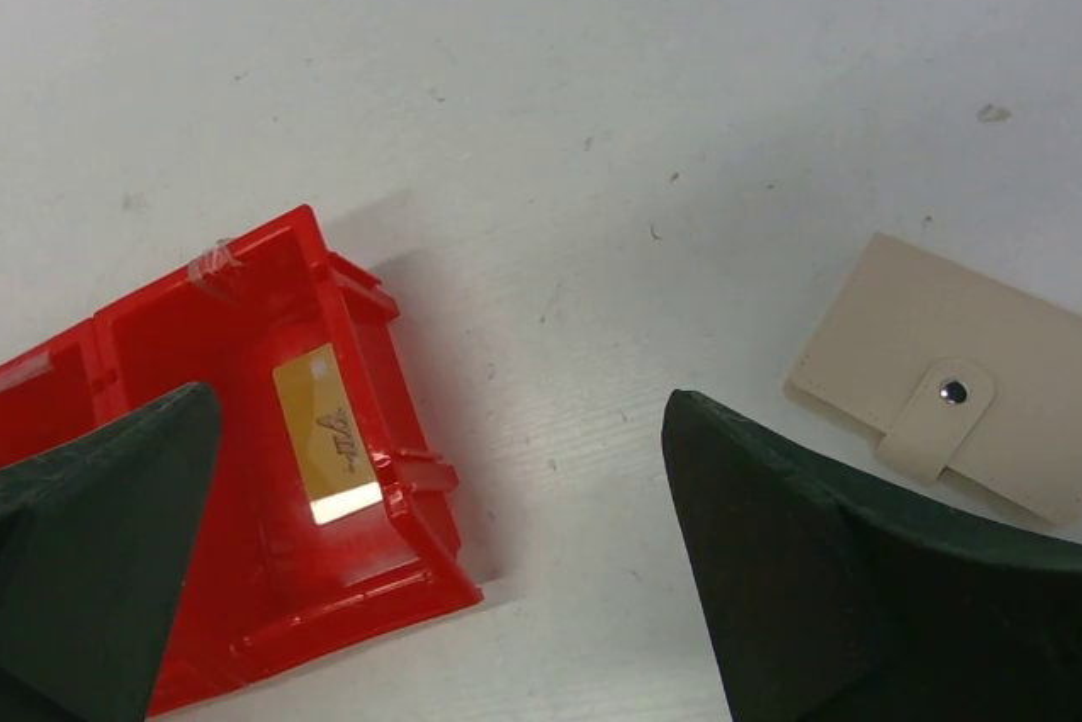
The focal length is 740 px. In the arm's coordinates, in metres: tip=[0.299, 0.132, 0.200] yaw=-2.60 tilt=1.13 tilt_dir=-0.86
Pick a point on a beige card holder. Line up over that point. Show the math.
Beige card holder: at (1001, 389)
Where the gripper would land: (591, 447)
Error right in the image ~ 0.157 m
Error up in the image ~ 0.017 m
Image right, in the arm's axes = (cos(yaw), sin(yaw)) = (cos(-2.60), sin(-2.60)) = (-0.857, -0.516)
Image up, in the arm's axes = (-sin(yaw), cos(yaw)) = (0.516, -0.857)
Move = error right * image right + error up * image up = 0.157 * (-0.857, -0.516) + 0.017 * (0.516, -0.857) = (-0.126, -0.096) m
New position = tip + move = (0.299, 0.132) + (-0.126, -0.096) = (0.173, 0.036) m
Distance to move = sqrt((-0.126)**2 + (-0.096)**2) = 0.158 m
Lined up to begin with (within 0.02 m)? 0.158 >= 0.02, so no
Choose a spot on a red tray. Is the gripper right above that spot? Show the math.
Red tray: at (325, 564)
Where the gripper would land: (591, 447)
Error right in the image ~ -0.132 m
Error up in the image ~ -0.054 m
Image right, in the arm's axes = (cos(yaw), sin(yaw)) = (cos(-2.60), sin(-2.60)) = (-0.857, -0.516)
Image up, in the arm's axes = (-sin(yaw), cos(yaw)) = (0.516, -0.857)
Move = error right * image right + error up * image up = -0.132 * (-0.857, -0.516) + (-0.054) * (0.516, -0.857) = (0.085, 0.114) m
New position = tip + move = (0.299, 0.132) + (0.085, 0.114) = (0.384, 0.246) m
Distance to move = sqrt(0.085**2 + 0.114**2) = 0.142 m
Lined up (within 0.02 m)? 0.142 >= 0.02, so no
